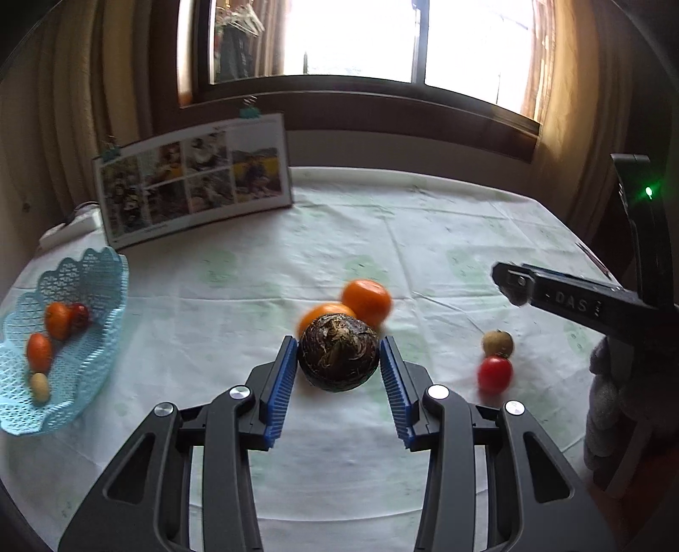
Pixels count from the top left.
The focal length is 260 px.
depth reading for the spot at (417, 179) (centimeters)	44.0
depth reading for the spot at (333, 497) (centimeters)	10.8
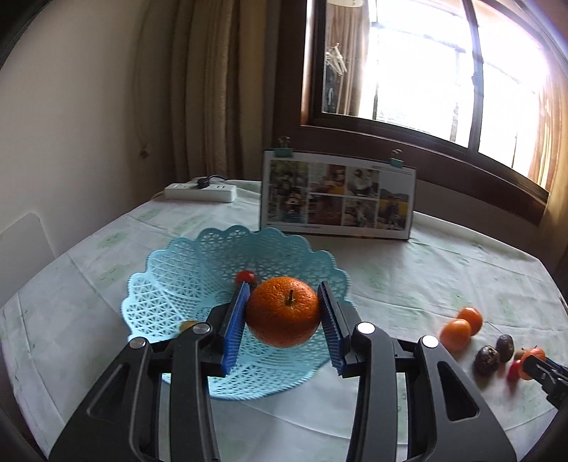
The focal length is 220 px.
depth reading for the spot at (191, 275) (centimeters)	24.5
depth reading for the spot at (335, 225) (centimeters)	37.8
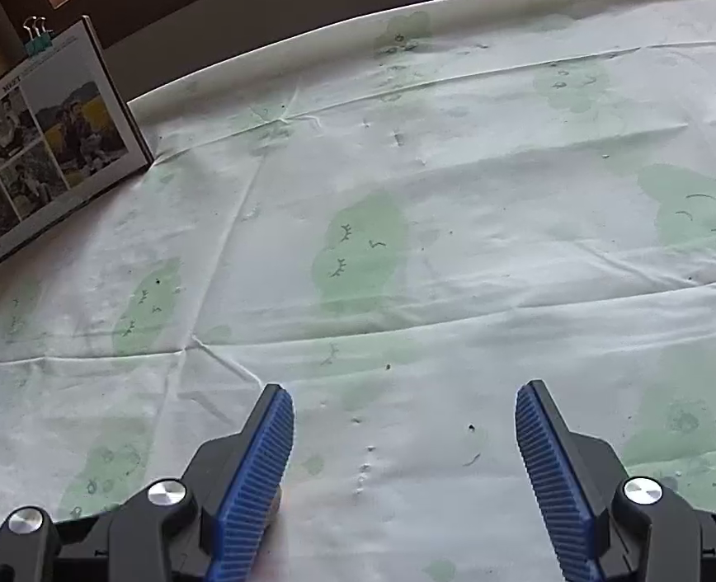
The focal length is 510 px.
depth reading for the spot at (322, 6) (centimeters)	61.6
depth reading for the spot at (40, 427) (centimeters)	22.9
